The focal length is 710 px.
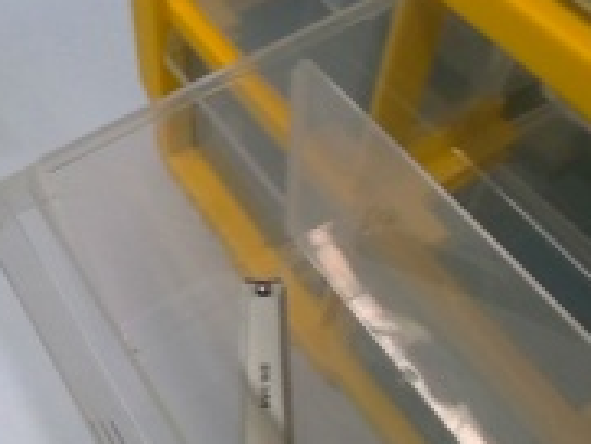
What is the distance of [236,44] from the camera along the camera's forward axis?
0.269 m

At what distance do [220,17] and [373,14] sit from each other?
11.4 cm

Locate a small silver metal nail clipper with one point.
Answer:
(262, 403)

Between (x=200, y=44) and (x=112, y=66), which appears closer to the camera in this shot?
(x=200, y=44)

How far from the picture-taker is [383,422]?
30.4 centimetres

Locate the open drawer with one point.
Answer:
(194, 341)

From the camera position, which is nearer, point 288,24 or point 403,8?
point 403,8

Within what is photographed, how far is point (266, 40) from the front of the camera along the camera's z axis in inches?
9.85

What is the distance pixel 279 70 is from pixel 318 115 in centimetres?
1.4

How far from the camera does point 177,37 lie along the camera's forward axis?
294 millimetres

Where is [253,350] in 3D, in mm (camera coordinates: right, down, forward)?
(-12, 34, 187)

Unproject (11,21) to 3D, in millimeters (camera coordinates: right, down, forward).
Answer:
(-186, -132, 448)

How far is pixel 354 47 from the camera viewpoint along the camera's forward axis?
178mm

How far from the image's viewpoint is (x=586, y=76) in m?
0.142

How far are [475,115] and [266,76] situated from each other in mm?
101

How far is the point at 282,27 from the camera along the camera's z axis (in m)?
0.239

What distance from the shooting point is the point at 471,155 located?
25.0cm

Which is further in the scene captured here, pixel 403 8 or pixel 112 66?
pixel 112 66

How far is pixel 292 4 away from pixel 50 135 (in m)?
0.218
